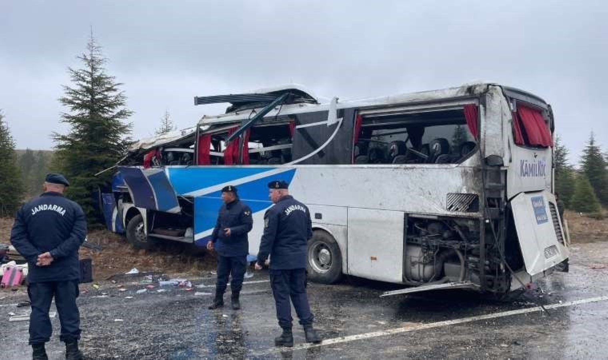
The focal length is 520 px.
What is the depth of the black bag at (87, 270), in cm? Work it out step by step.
Opposite edges: (86, 258), (86, 283)
True size ≈ 34.4 cm
Size in pixels = 283 − 258 = 25 px
Distance from the camera = focal length × true size ÷ size in pixels = 520 × 34.4 ÷ 25 = 715.5 cm
